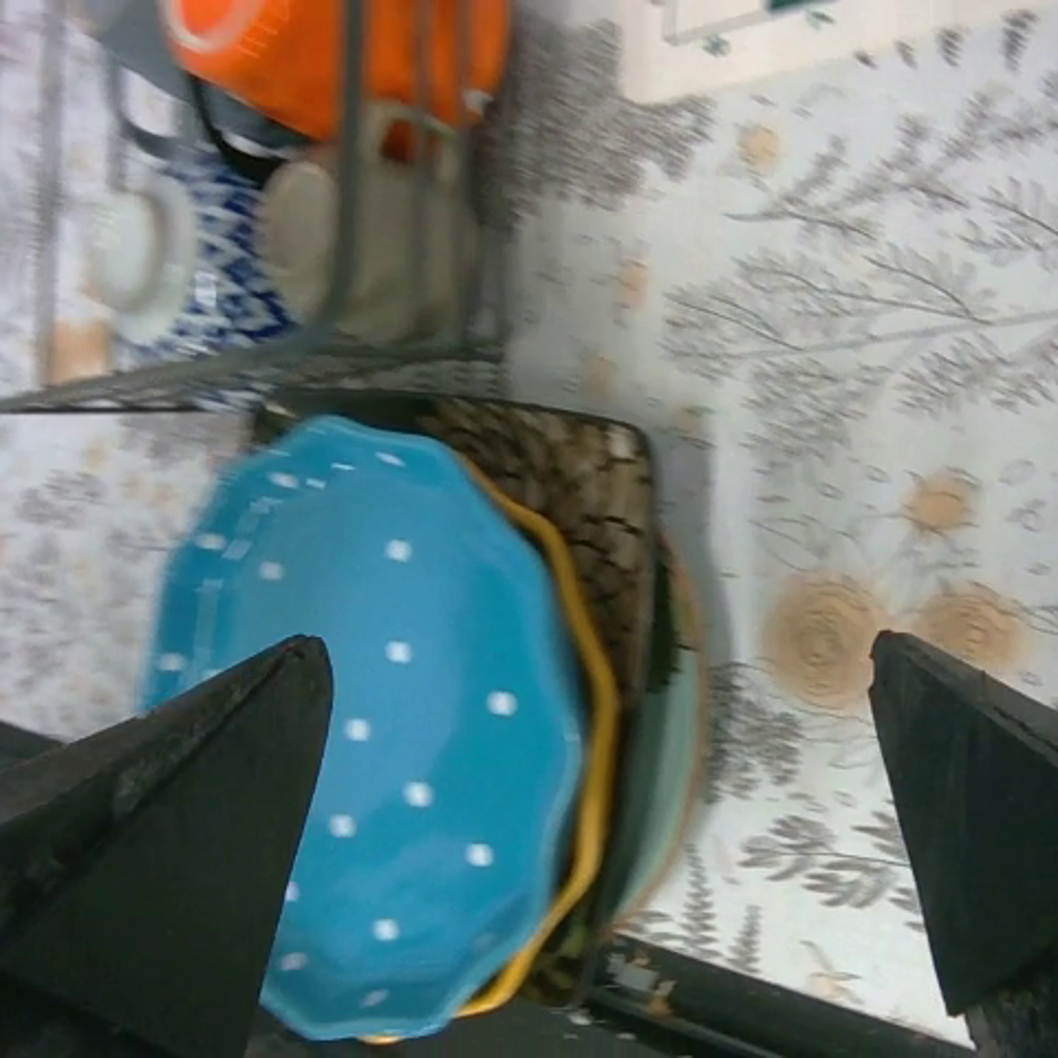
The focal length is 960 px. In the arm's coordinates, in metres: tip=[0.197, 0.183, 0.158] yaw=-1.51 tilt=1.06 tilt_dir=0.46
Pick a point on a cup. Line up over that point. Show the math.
Cup: pixel (404, 303)
Spot straight below the gripper: (913, 629)
Gap right in the picture ≈ -0.145 m
Gap up in the picture ≈ 0.107 m
Picture right, in the arm's axes = (cos(yaw), sin(yaw)) = (cos(-1.51), sin(-1.51)) = (0.061, -0.998)
Picture up, in the arm's axes = (-sin(yaw), cos(yaw)) = (0.998, 0.061)
Move = gap right · picture right + gap up · picture up = -0.145 · (0.061, -0.998) + 0.107 · (0.998, 0.061) = (0.098, 0.151) m
New position = tip + move = (0.197, 0.183) + (0.098, 0.151) = (0.295, 0.334) m
Distance to move = √(0.098² + 0.151²) = 0.180 m
Already lined up (within 0.02 m)? 0.180 ≥ 0.02, so no
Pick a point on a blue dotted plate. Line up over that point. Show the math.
Blue dotted plate: pixel (351, 549)
Spot straight below the gripper: (913, 629)
Gap right in the picture ≈ -0.171 m
Gap up in the picture ≈ 0.026 m
Picture right, in the arm's axes = (cos(yaw), sin(yaw)) = (cos(-1.51), sin(-1.51)) = (0.061, -0.998)
Picture up, in the arm's axes = (-sin(yaw), cos(yaw)) = (0.998, 0.061)
Move = gap right · picture right + gap up · picture up = -0.171 · (0.061, -0.998) + 0.026 · (0.998, 0.061) = (0.016, 0.172) m
New position = tip + move = (0.197, 0.183) + (0.016, 0.172) = (0.213, 0.355) m
Distance to move = √(0.016² + 0.172²) = 0.173 m
Already lined up (within 0.02 m)? 0.173 ≥ 0.02, so no
